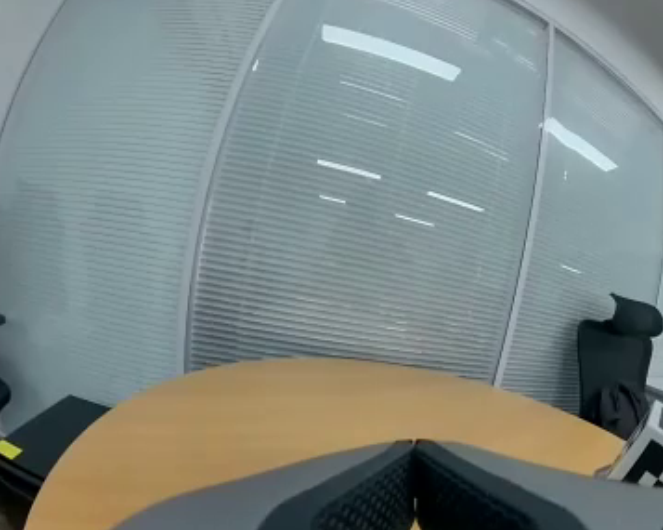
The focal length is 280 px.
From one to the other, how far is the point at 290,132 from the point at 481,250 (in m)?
0.714

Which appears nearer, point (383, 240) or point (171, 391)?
point (171, 391)

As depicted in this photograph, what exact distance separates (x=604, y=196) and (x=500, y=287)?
714 millimetres

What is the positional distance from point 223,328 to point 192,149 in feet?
1.776

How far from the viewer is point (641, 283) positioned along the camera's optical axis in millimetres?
856

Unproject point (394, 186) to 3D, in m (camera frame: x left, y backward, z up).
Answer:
(-0.187, -0.853, 0.246)

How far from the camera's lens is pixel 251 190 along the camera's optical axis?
2.797 ft

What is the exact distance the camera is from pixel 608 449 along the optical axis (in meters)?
0.310

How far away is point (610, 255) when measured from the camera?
852 millimetres

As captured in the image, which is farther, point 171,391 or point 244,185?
point 244,185

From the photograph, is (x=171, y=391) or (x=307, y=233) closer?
(x=171, y=391)

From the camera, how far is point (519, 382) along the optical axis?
0.838 meters

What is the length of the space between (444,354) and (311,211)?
2.057 ft

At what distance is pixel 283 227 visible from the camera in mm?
852

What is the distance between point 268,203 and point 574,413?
151.9 cm

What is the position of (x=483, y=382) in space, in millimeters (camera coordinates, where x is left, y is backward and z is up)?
(-533, -842, -420)

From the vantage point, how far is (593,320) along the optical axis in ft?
2.567

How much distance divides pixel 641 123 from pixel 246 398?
2.101m

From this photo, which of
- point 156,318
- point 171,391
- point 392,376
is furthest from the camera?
point 156,318

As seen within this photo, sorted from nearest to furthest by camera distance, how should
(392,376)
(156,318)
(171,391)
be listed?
(171,391) < (392,376) < (156,318)

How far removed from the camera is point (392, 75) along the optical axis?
0.857 metres

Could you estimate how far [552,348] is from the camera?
0.841 m

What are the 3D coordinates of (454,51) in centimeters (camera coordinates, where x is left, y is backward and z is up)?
(-39.2, -86.0, 81.0)
